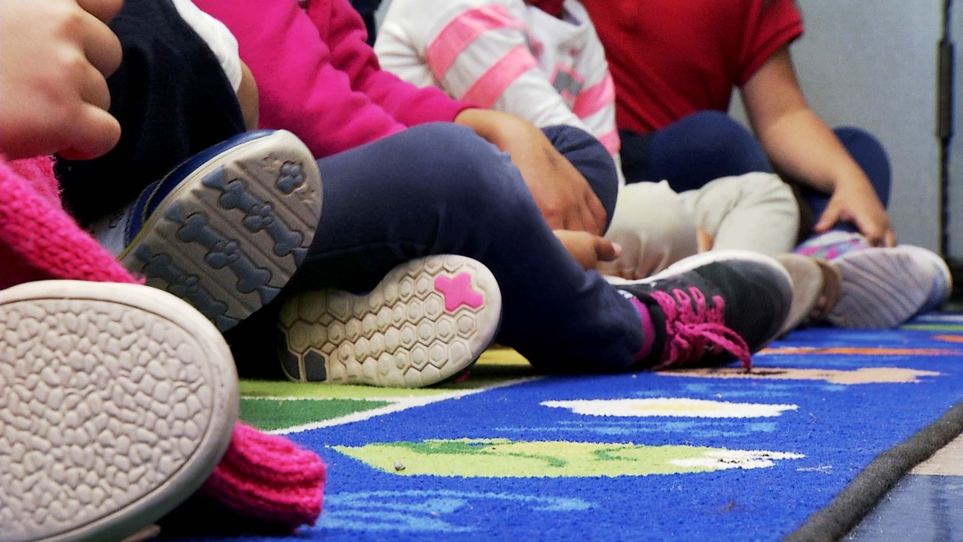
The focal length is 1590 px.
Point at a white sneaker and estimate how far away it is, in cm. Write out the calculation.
Location: (393, 327)
Endpoints: (279, 352), (501, 302)
Apparent size = √((501 − 279)² + (352 − 302)²) = 228 px
Real size ≈ 16.8 cm
Depth = focal length × real size / apparent size = 1590 × 16.8 / 228 = 117.2 cm
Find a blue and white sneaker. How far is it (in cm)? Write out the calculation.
Location: (224, 225)
Endpoints: (132, 271), (319, 172)
Apparent size = √((319 − 132)² + (271 − 172)²) = 212 px
Real size ≈ 13.0 cm
Depth = focal length × real size / apparent size = 1590 × 13.0 / 212 = 97.5 cm
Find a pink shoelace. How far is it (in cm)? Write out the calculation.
Location: (696, 329)
Endpoints: (651, 294), (751, 365)
Apparent size = √((751 − 651)² + (365 − 294)²) = 123 px
Real size ≈ 10.1 cm
Depth = focal length × real size / apparent size = 1590 × 10.1 / 123 = 130.6 cm
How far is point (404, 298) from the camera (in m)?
1.175
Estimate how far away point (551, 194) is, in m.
1.322
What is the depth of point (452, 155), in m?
1.136
